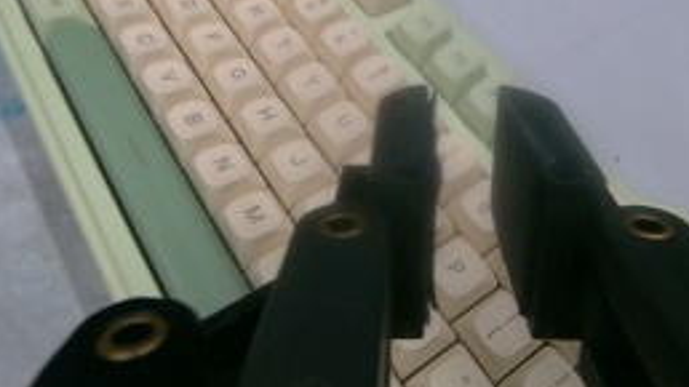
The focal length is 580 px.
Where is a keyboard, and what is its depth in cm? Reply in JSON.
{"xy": [214, 22], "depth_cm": 19.9}
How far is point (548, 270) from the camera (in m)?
0.080
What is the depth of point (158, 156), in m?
0.166
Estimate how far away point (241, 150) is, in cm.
17.1
